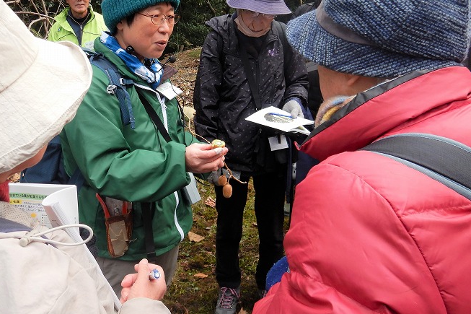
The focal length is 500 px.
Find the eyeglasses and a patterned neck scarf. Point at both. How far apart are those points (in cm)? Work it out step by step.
Eyeglasses: at (162, 18), depth ≈ 156.6 cm
Patterned neck scarf: at (135, 62), depth ≈ 150.1 cm
Offset in the image plane ≈ 16.4 cm
Depth offset = 156.6 - 150.1 = 6.5 cm
Total distance = √(offset in the image plane² + depth offset²) = √(16.4² + 6.5²) = 17.6 cm
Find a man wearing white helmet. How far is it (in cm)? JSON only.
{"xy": [76, 11], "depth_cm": 351.9}
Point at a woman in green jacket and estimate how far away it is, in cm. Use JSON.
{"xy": [142, 139], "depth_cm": 147.1}
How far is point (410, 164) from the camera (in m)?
0.886
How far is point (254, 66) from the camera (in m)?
2.020
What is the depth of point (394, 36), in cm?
96.7
